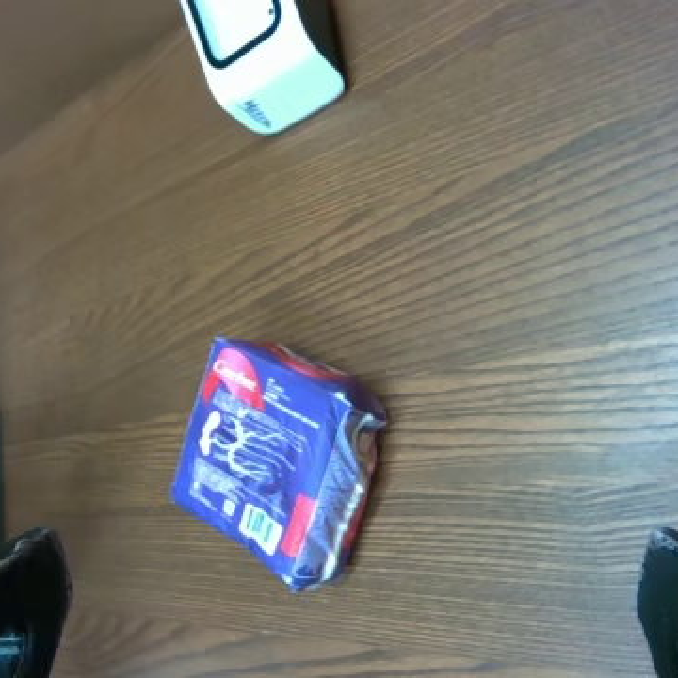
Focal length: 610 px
* **fingertip approach offset of the blue-purple packet:** 227 mm
* **the blue-purple packet horizontal offset from tool tip:** left by 44 mm
